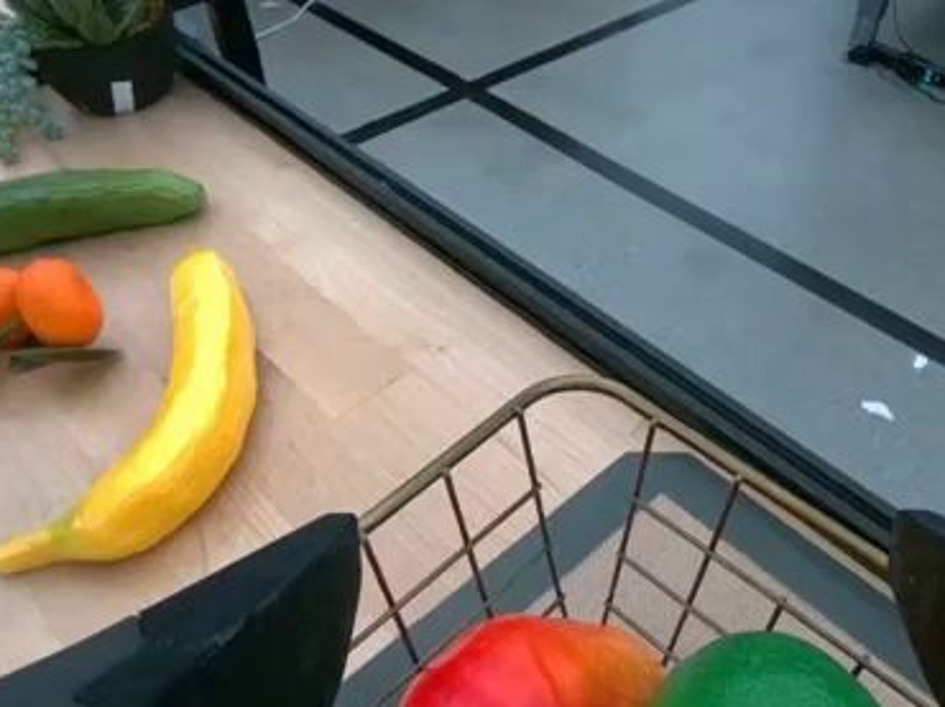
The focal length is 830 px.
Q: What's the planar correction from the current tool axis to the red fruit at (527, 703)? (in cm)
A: Left 1.5 cm / down 8.6 cm.
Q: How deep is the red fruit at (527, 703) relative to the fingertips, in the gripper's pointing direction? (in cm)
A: About 6.9 cm.
